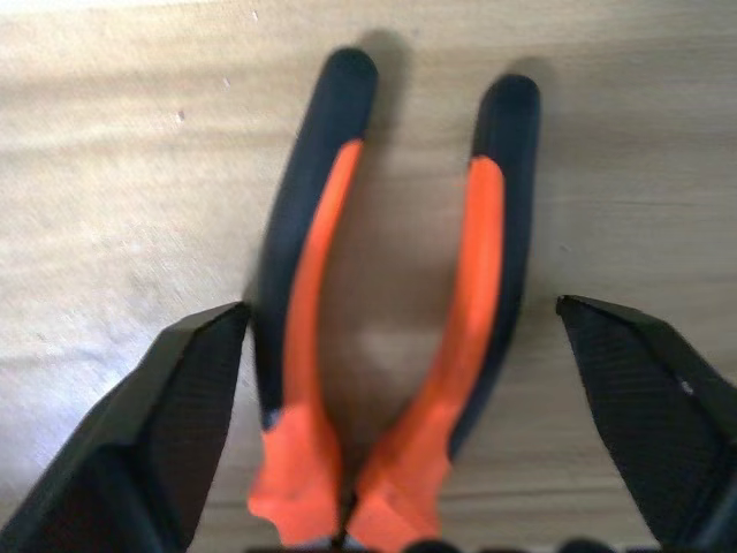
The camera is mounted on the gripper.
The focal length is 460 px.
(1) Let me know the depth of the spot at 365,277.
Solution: 10.4 centimeters
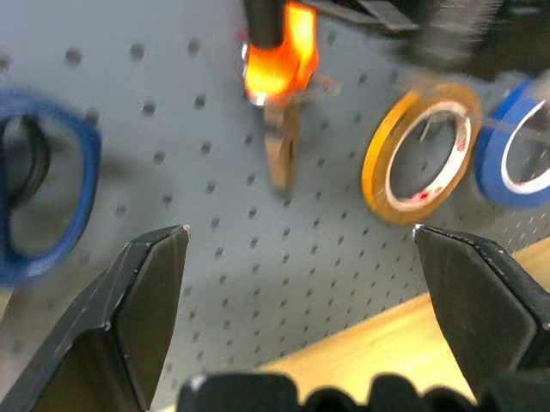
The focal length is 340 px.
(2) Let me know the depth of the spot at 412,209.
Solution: 26.4 centimeters
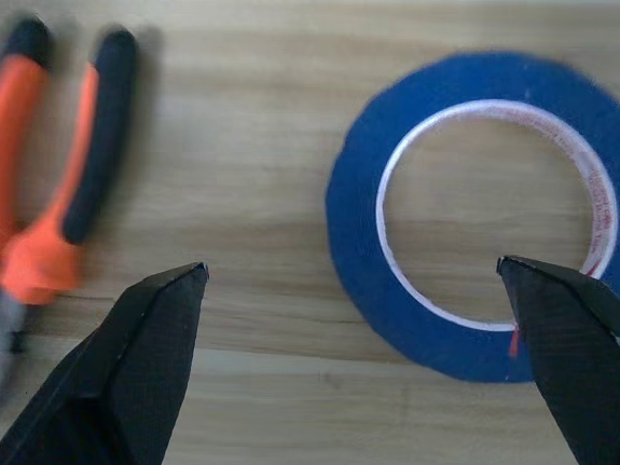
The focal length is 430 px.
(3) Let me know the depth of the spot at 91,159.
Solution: 14.8 centimeters
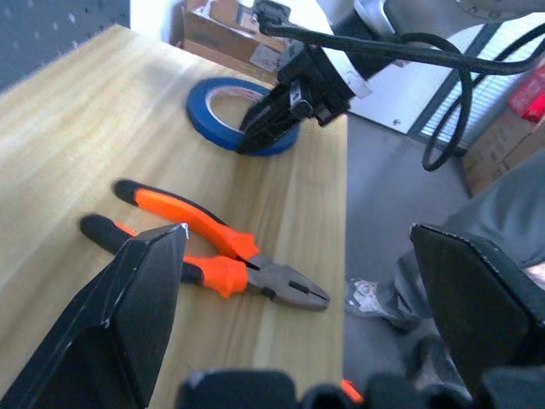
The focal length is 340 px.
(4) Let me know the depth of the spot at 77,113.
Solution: 26.9 centimeters
